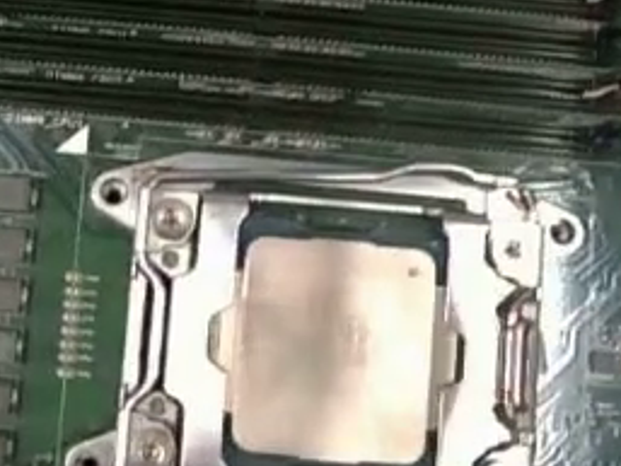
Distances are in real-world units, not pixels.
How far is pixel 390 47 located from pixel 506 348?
67 millimetres

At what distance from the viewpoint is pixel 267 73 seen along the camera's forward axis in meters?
0.201

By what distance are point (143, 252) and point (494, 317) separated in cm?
7.2

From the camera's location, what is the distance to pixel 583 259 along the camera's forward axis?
0.695ft

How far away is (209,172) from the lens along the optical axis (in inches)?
7.71

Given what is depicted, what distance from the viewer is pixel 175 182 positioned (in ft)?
0.643

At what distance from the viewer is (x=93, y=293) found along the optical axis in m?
0.194

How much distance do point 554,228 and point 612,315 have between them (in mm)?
21

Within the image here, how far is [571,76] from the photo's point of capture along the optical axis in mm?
211

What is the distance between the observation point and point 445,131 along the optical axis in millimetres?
207

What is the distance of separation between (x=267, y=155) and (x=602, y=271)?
0.074 meters

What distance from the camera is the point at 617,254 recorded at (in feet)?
0.700

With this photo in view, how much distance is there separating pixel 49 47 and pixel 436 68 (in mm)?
81

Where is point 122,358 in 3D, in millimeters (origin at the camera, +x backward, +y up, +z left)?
(-194, -26, 39)

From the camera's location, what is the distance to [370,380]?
0.639 feet

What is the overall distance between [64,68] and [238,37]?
0.037 m

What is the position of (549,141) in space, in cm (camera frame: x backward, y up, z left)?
(-21.0, 1.9, -4.9)

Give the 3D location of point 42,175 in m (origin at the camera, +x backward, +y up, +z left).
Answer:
(-0.194, 0.012, 0.056)
